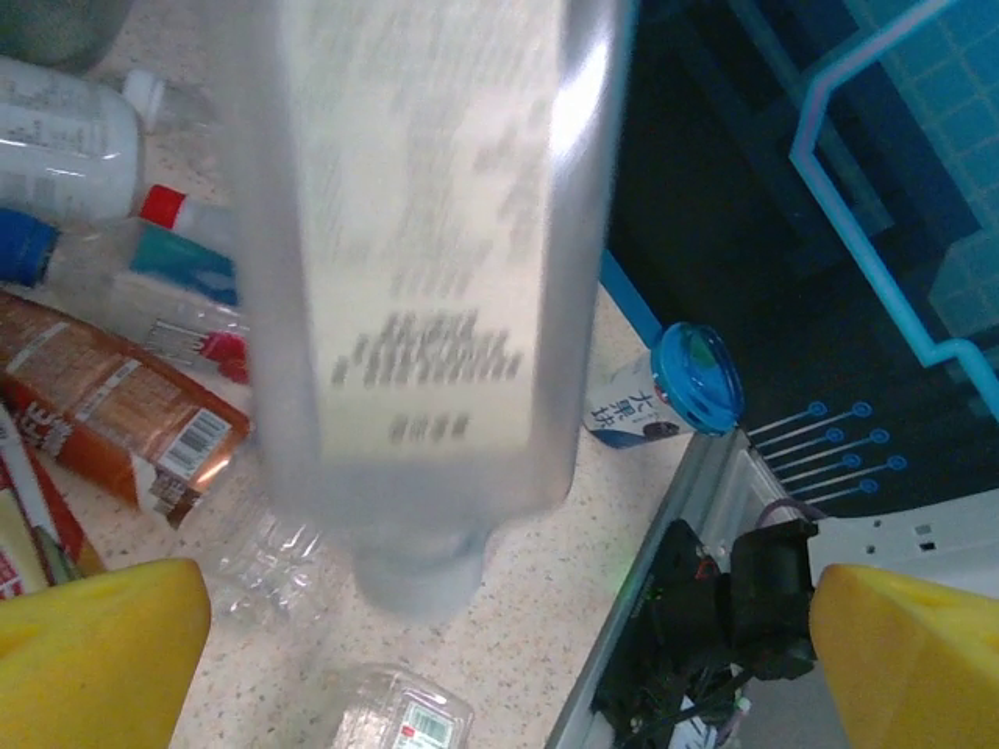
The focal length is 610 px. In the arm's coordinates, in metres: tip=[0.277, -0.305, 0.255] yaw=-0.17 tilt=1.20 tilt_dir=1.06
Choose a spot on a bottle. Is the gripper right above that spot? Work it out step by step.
Bottle: at (71, 139)
Where the gripper would land: (120, 706)
Error right in the picture ≈ -0.105 m
Error up in the picture ≈ 0.205 m
Picture right, in the arm's axes = (cos(yaw), sin(yaw)) = (cos(-0.17), sin(-0.17)) = (0.986, -0.169)
Picture up, in the arm's axes = (-sin(yaw), cos(yaw)) = (0.169, 0.986)
Move = error right × picture right + error up × picture up = -0.105 × (0.986, -0.169) + 0.205 × (0.169, 0.986) = (-0.069, 0.220) m
Target = tip + move = (0.277, -0.305) + (-0.069, 0.220) = (0.208, -0.085) m
Distance to move = √((-0.069)² + 0.220²) = 0.231 m
Lined up (within 0.02 m)? 0.231 ≥ 0.02, so no
